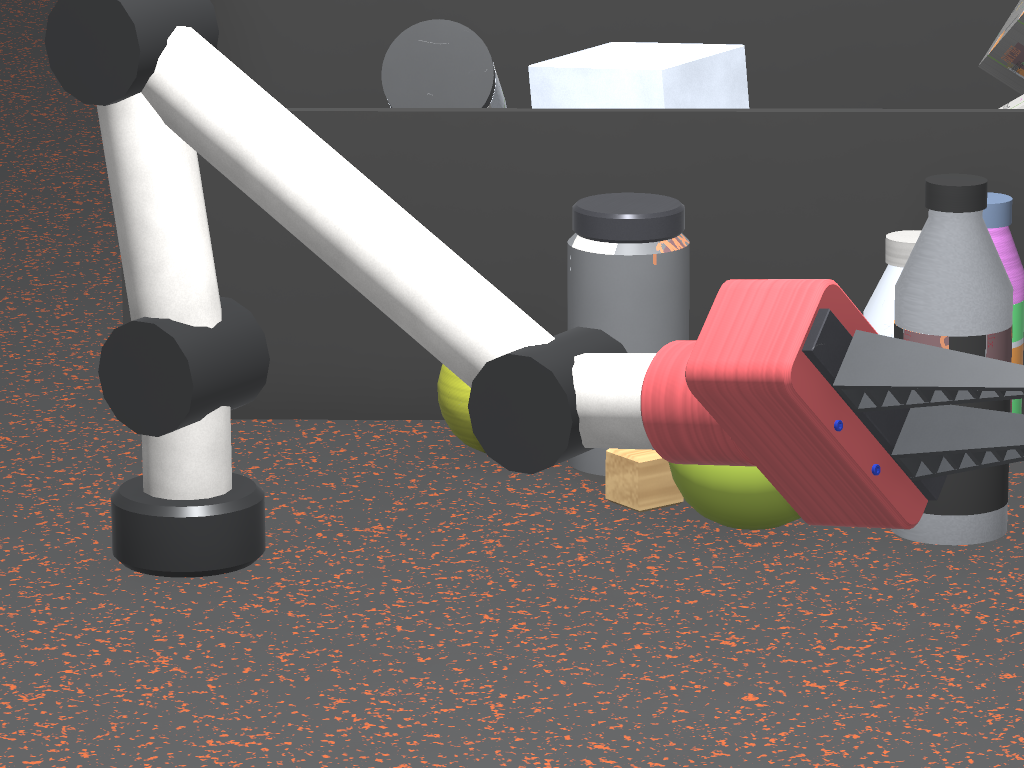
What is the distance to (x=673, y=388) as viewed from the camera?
1840 mm

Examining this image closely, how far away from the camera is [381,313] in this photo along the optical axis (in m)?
2.245

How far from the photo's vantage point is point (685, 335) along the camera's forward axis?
2.126 meters

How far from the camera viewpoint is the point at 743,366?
5.811 feet

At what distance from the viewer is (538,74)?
7.873 feet

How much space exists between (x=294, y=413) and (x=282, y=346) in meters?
0.038

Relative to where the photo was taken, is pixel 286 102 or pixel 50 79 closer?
pixel 286 102

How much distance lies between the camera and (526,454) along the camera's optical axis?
6.224 feet

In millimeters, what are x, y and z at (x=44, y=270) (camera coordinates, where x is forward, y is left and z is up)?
(2614, 293, 71)

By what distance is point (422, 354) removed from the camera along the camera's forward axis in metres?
2.250

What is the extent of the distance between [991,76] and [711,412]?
2.779ft

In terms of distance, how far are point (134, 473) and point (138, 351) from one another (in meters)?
0.206

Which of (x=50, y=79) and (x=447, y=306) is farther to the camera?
(x=50, y=79)

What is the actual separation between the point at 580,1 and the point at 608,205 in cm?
49.9

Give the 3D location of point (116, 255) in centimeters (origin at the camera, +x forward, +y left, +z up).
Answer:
(265.5, 25.2, 8.2)

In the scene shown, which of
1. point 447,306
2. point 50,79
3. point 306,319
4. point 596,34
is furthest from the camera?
point 50,79

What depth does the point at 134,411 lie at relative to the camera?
1972mm

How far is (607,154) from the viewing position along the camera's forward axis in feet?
7.279

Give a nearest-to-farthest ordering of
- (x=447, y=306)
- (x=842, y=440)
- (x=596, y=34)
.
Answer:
(x=842, y=440) → (x=447, y=306) → (x=596, y=34)

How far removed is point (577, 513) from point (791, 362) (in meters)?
0.344

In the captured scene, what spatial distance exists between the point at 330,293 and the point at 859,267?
0.284 meters

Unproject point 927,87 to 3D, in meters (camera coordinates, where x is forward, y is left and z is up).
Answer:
(2.599, -0.259, 0.185)
